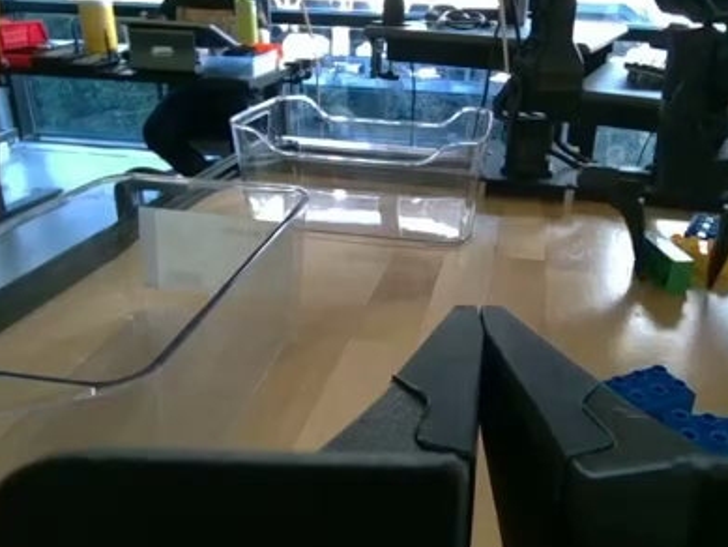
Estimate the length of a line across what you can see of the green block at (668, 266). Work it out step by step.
Real span ≈ 5.2 cm
Edge pixels: (644, 245), (689, 285)
Apparent span = √((689 − 644)² + (285 − 245)²) = 60 px
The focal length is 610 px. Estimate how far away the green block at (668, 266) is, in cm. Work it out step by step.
Distance from the camera = focal length × real span ÷ apparent span = 610 × 5.2 ÷ 60 = 52.9 cm
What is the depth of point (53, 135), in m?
3.76
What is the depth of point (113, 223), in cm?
57.1
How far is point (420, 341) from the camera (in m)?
0.45
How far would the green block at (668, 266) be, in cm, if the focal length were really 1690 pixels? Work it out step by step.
Distance from the camera = focal length × real span ÷ apparent span = 1690 × 5.2 ÷ 60 = 146.5 cm
